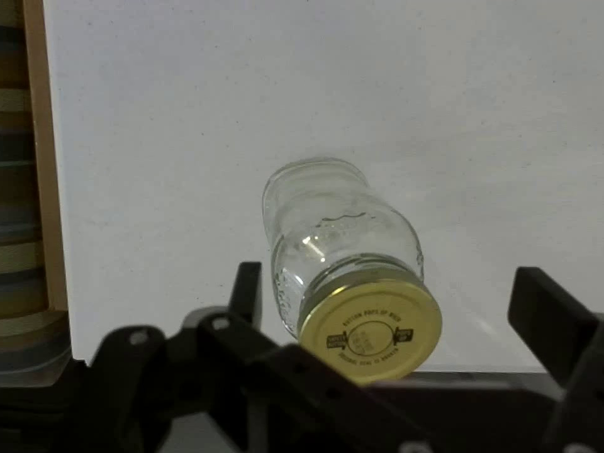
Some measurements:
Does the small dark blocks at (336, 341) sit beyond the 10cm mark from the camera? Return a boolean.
True
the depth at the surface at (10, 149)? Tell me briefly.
37.4cm.
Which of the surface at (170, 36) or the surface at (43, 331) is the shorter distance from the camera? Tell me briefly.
Going with the surface at (170, 36).
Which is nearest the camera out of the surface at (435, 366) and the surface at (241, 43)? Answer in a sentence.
I'd say the surface at (241, 43).
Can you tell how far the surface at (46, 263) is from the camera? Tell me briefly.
39.8cm, roughly.
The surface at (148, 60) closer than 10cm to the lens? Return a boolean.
False
